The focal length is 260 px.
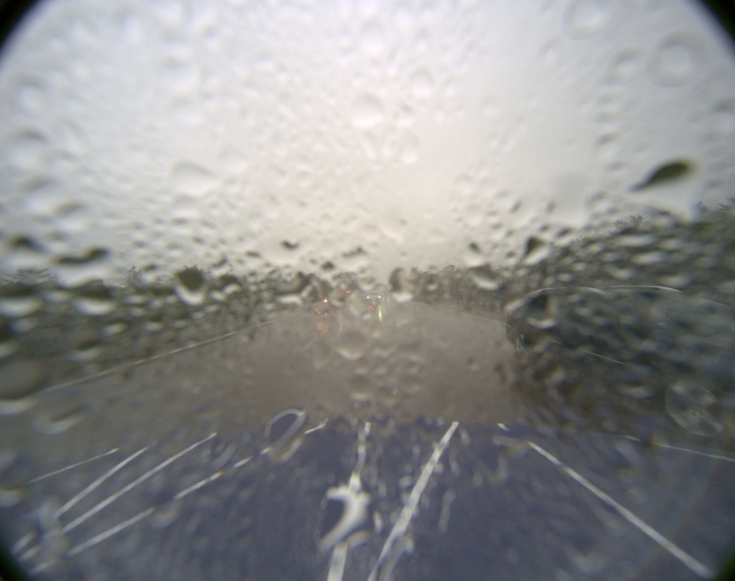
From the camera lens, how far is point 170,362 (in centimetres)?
681

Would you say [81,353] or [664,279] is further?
[664,279]

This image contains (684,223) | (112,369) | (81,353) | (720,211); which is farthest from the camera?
(684,223)

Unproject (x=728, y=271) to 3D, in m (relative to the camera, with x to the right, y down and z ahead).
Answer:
(28.17, -1.74, 20.25)

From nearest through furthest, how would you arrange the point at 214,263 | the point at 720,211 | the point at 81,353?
the point at 81,353 → the point at 720,211 → the point at 214,263

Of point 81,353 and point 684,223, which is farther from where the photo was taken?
point 684,223

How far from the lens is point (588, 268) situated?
109ft

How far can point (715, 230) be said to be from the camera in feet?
71.8

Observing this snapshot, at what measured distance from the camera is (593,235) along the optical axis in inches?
1314

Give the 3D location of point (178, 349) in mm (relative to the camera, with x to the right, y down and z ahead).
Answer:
(-6229, 1815, 8446)

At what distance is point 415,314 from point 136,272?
88.7 meters

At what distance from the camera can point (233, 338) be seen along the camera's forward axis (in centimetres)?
979

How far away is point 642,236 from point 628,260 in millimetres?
3549

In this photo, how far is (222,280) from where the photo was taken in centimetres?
2805

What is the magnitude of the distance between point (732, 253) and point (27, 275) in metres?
68.1

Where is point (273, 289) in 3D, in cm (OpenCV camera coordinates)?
(-1331, -50, 3587)

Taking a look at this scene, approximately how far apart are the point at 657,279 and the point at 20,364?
4196cm

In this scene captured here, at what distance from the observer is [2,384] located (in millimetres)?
5513

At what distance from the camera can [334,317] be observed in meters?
16.9

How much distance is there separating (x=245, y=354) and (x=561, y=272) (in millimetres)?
44734

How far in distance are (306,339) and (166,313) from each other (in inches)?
312

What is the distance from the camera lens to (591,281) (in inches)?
1296

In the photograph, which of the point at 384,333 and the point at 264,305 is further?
the point at 264,305
